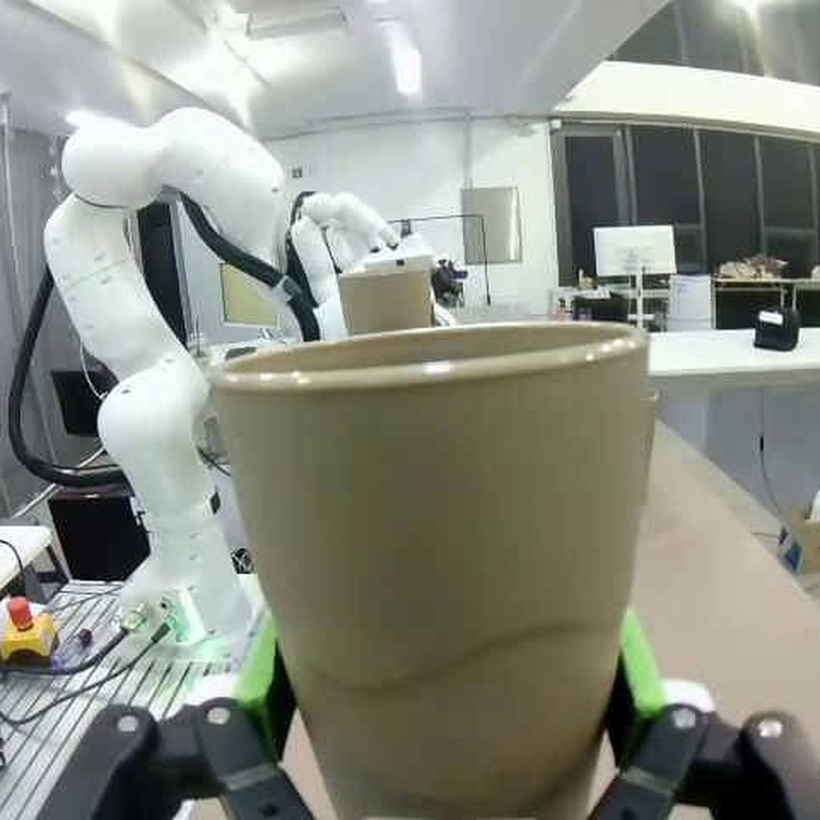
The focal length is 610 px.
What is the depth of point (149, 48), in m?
2.73
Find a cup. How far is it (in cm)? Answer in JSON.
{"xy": [439, 482], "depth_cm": 7.6}
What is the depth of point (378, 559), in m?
0.08
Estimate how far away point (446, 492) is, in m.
0.08
